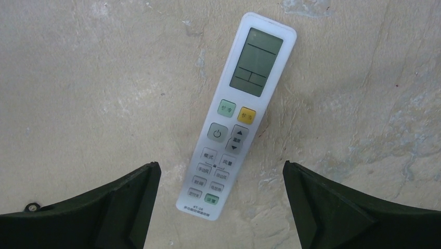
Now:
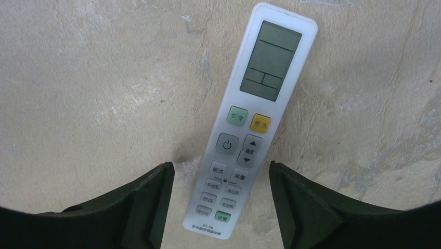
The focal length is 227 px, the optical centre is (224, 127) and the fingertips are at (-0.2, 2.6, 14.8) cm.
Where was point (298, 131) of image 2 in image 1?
[281, 125]
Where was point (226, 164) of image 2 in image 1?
[216, 150]
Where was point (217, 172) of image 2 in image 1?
[208, 158]
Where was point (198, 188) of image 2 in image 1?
[191, 172]
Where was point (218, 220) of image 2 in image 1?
[207, 202]
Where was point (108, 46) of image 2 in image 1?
[118, 44]
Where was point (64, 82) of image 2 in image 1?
[77, 74]
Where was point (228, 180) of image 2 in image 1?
[217, 165]
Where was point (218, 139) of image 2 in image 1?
[209, 128]
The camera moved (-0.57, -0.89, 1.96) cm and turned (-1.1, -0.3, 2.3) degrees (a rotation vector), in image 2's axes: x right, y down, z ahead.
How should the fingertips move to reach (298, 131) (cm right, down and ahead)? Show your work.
Same point in image 1: (281, 125)
Lens distortion: small
With the camera's turn undone = (281, 125) rotated by (1.1, 0.3, -2.3) degrees = (282, 118)
Disparity in x = 282 - 298 = -16 px
Pixels from centre = 282 - 224 = 58 px
Depth = (focal length · move right - pixels from centre · move ahead) / disparity = (227 · (-0.57) - 58 · 1.96) / (-16) = (-129.39 - 113.68) / (-16) = -243.07 / (-16) = 15.2 cm
Right of the camera = (x - centre x) · depth / focal length = (298 - 224) · 15.2 / 227 = 5.0 cm
Down from the camera = (y - centre y) · depth / focal length = (131 - 127) · 15.2 / 227 = 0.3 cm
Offset = (right, down, depth) - fingertips = (5.0, 0.3, 15.2) - (-0.2, 2.6, 14.8) = (5.2, -2.3, 0.4) cm
Is that point where the fingertips would close? no
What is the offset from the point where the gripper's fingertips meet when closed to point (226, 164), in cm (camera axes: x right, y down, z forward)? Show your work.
Same point in image 1: (216, 150)
Lens distortion: small
With the camera's turn undone = (216, 150) rotated by (1.1, 0.3, -2.3) degrees = (218, 146)
Disparity in y = 146 - 164 = -18 px
Pixels from centre = 146 - 127 = 19 px
Depth = (focal length · move down - pixels from centre · move ahead) / disparity = (227 · (-0.89) - 19 · 1.96) / (-18) = (-202.03 - 37.24) / (-18) = -239.27 / (-18) = 13.3 cm
Right of the camera = (x - centre x) · depth / focal length = (226 - 224) · 13.3 / 227 = 0.1 cm
Down from the camera = (y - centre y) · depth / focal length = (164 - 127) · 13.3 / 227 = 2.2 cm
Offset = (right, down, depth) - fingertips = (0.1, 2.2, 13.3) - (-0.2, 2.6, 14.8) = (0.3, -0.4, -1.5) cm
Is that point where the fingertips would close? maybe
